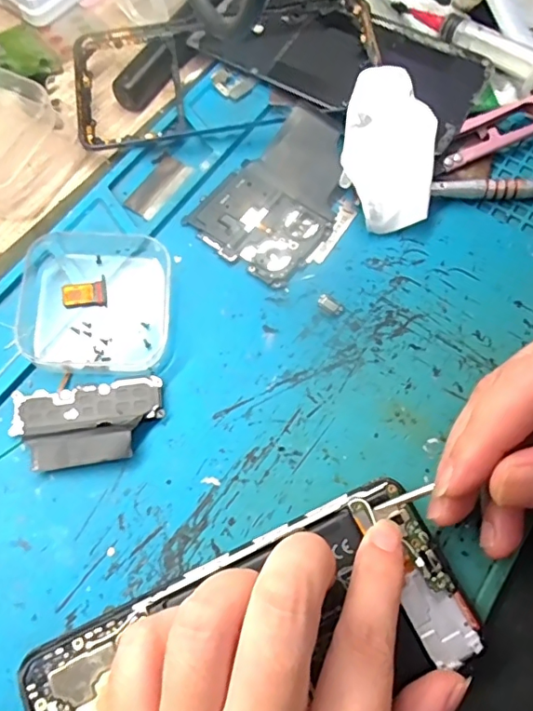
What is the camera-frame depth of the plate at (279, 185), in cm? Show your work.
Edges: (339, 126), (217, 252)
True span across the view ≈ 8.6 cm
Apparent span = √((339 − 217)² + (252 − 126)²) = 175 px
Focal length ≈ 520 px
Distance from the camera = focal length × true span ÷ apparent span = 520 × 8.6 ÷ 175 = 25.6 cm
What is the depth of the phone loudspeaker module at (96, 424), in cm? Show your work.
Edges: (10, 433), (163, 415)
True span across the view ≈ 6.4 cm
Apparent span = √((163 − 10)² + (433 − 415)²) = 154 px
Distance from the camera = focal length × true span ÷ apparent span = 520 × 6.4 ÷ 154 = 21.6 cm
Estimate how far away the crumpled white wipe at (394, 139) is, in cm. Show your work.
Edges: (395, 66), (380, 235)
True span across the view ≈ 8.3 cm
Apparent span = √((395 − 380)² + (235 − 66)²) = 170 px
Distance from the camera = focal length × true span ÷ apparent span = 520 × 8.3 ÷ 170 = 25.4 cm
